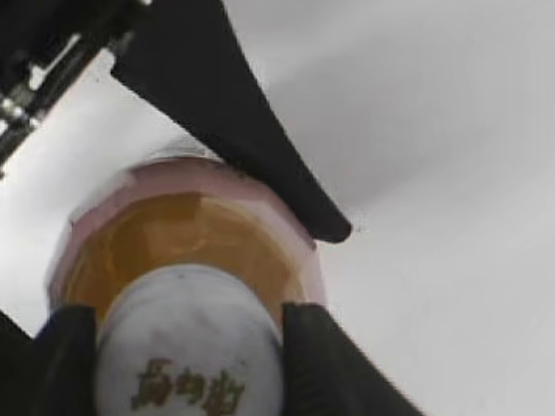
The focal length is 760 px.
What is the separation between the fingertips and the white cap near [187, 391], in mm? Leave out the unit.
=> 15
